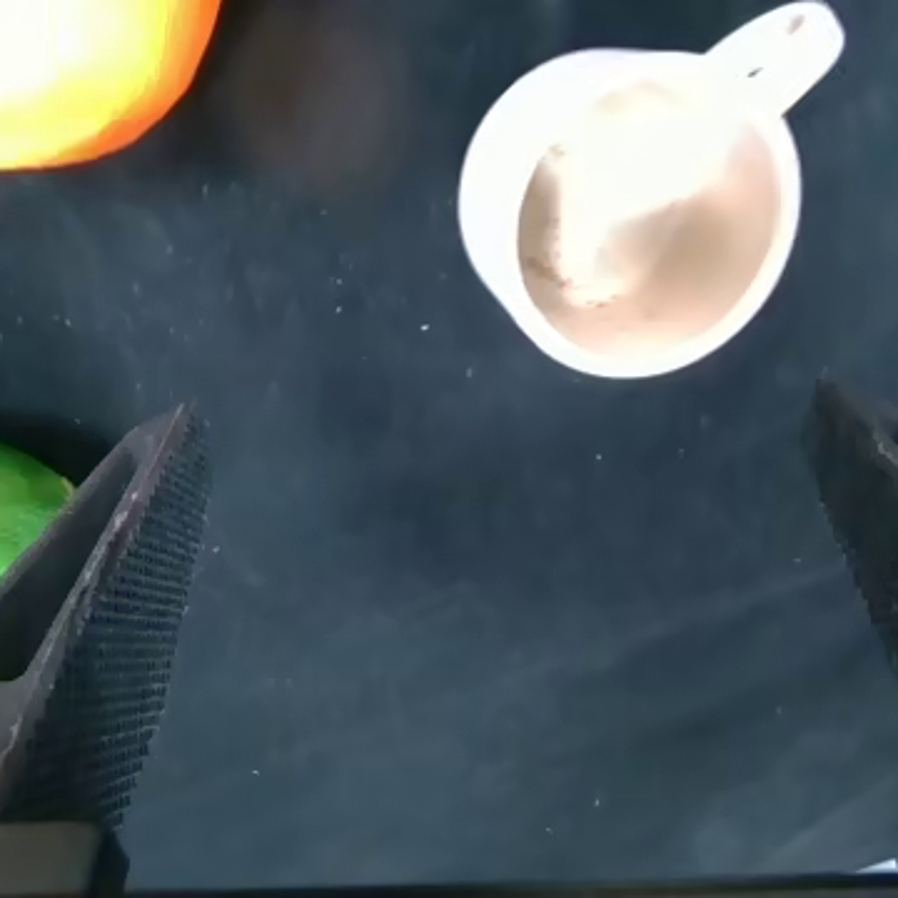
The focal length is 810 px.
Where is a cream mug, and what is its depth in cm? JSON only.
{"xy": [632, 165], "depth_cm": 15.2}
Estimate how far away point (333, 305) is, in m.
0.168
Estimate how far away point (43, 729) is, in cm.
7.2
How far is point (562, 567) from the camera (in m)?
0.210
